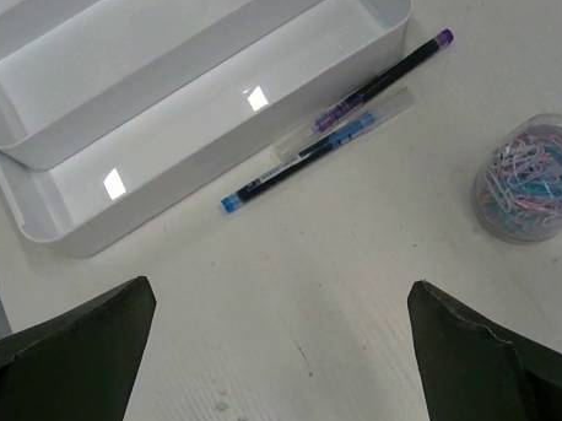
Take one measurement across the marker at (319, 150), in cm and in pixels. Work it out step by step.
True size ≈ 14.3 cm
Edge pixels: (224, 209), (412, 94)
Apparent size = √((412 − 224)² + (209 − 94)²) = 220 px
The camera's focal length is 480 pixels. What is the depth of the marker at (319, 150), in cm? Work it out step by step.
Distance = focal length × true size / apparent size = 480 × 14.3 / 220 = 31.2 cm
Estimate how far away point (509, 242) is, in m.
0.287
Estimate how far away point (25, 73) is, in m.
0.348
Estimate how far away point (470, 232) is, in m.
0.291
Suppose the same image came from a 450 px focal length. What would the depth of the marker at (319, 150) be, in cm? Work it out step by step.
Distance = focal length × true size / apparent size = 450 × 14.3 / 220 = 29.2 cm
